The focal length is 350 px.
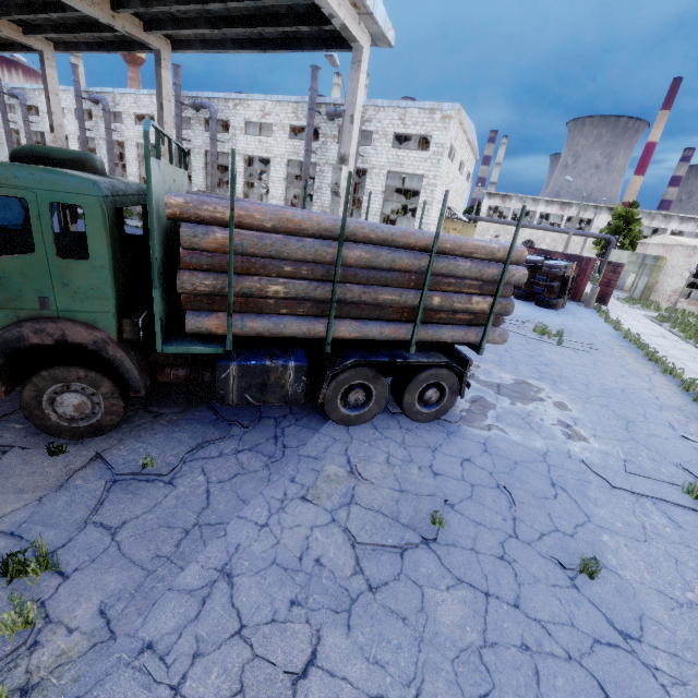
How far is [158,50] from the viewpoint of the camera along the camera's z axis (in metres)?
11.1

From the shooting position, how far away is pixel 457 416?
725cm

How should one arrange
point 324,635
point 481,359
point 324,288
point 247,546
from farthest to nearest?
1. point 481,359
2. point 324,288
3. point 247,546
4. point 324,635

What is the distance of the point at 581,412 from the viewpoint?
8.62 meters

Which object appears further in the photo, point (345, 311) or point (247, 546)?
point (345, 311)

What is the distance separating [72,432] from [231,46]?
38.7 feet

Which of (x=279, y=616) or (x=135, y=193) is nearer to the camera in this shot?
(x=279, y=616)

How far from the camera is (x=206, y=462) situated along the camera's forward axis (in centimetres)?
521

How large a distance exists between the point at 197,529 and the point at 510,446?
5617 millimetres

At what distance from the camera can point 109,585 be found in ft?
11.4

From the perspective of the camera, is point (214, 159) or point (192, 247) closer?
point (192, 247)

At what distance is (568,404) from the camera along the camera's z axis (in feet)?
29.5

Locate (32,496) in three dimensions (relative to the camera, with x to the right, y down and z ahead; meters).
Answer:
(-3.88, 1.81, 4.27)

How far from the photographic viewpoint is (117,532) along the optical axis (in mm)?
4000

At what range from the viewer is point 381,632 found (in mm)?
3447

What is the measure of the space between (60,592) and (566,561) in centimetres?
568

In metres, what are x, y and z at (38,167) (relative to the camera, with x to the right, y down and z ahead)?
(-3.51, -2.05, 3.95)

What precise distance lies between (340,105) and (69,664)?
3178cm

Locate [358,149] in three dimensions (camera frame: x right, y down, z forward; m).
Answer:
(0.69, -14.84, 26.02)

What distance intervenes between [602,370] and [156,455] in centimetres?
1334

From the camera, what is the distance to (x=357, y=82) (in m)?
9.12

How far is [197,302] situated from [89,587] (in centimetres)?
337

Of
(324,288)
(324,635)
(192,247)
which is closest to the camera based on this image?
(324,635)
